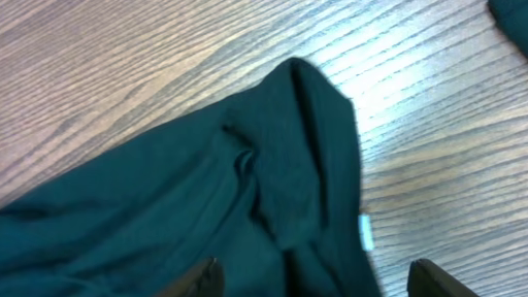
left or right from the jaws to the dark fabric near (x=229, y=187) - left
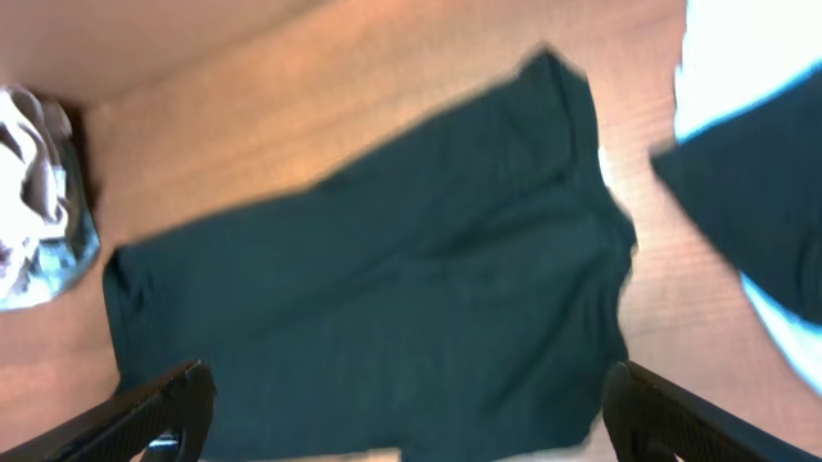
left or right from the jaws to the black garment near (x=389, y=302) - left
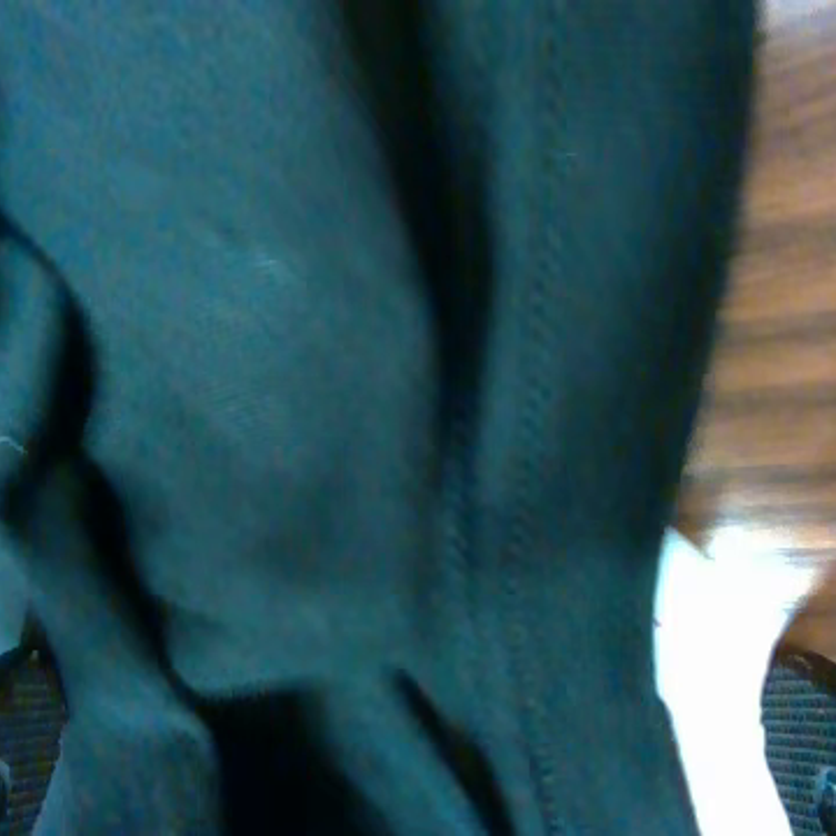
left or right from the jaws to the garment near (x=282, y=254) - left
